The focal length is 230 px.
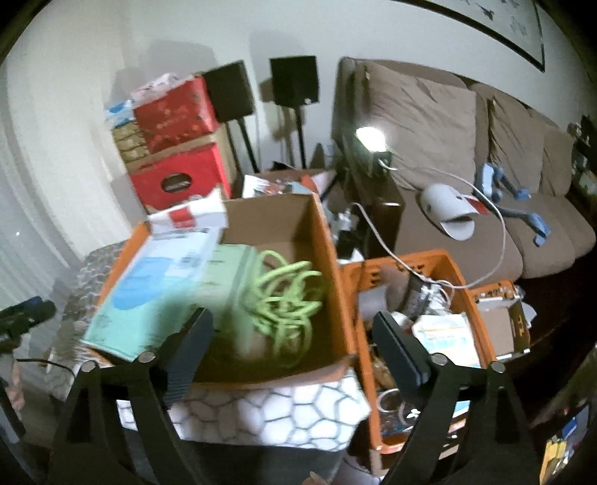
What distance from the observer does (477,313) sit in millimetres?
302

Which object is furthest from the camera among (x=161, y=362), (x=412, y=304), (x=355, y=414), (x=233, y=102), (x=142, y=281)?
(x=233, y=102)

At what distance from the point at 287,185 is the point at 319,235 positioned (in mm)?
554

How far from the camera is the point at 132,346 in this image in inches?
6.60

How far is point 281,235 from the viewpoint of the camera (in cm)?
38.6

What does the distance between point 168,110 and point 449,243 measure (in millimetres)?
1013

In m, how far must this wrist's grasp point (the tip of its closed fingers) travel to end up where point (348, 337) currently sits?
0.070

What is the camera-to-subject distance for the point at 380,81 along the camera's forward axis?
2.226 ft

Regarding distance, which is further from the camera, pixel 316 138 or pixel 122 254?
pixel 316 138

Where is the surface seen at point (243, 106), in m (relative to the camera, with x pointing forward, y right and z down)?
(0.716, -0.186, -0.521)

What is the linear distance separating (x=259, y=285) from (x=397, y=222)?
38.3 cm

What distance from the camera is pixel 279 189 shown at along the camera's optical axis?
826mm

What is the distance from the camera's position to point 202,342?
3.65 inches

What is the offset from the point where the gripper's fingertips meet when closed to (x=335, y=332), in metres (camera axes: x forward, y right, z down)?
(0.096, 0.042, 0.051)

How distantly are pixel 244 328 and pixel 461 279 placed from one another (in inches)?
15.65

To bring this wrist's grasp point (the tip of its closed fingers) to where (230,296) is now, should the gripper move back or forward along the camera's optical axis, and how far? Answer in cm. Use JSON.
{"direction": "forward", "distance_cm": 10.6}

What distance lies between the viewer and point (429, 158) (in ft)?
2.418

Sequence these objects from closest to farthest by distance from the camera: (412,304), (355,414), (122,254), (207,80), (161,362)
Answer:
(161,362) < (355,414) < (122,254) < (412,304) < (207,80)

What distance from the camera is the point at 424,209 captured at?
694mm

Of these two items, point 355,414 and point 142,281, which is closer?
point 355,414

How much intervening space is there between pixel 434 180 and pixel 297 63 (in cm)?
70.1

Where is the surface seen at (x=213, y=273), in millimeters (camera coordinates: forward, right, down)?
(255, -93, 30)

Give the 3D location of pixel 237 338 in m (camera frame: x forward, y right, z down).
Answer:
(0.229, -0.060, 0.098)

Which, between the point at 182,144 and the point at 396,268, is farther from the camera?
the point at 182,144

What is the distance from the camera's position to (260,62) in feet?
2.658

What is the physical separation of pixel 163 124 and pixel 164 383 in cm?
84.6

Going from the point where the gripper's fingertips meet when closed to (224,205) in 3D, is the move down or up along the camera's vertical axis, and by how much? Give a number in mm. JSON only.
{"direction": "up", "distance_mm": 102}
